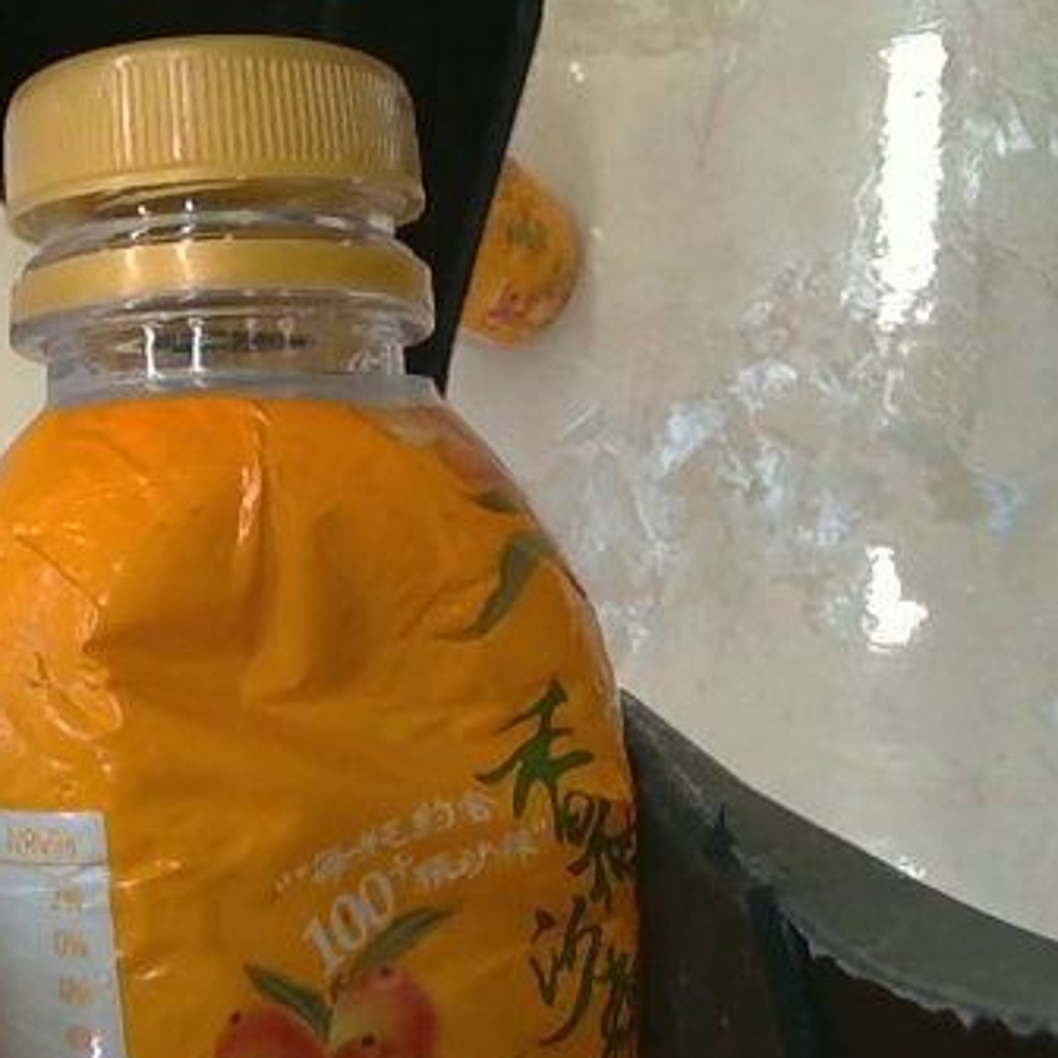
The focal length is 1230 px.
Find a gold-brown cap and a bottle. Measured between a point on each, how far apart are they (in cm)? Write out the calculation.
Gold-brown cap: at (155, 114), depth ≈ 9.8 cm
Bottle: at (281, 801), depth ≈ 9.1 cm
Offset in the image plane ≈ 5.4 cm
Depth offset = 9.8 − 9.1 = 0.7 cm
Total distance = √(offset in the image plane² + depth offset²) = √(5.4² + 0.7²) = 5.4 cm
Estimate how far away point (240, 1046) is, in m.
0.09
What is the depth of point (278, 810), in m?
0.09
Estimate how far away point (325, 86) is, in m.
0.10
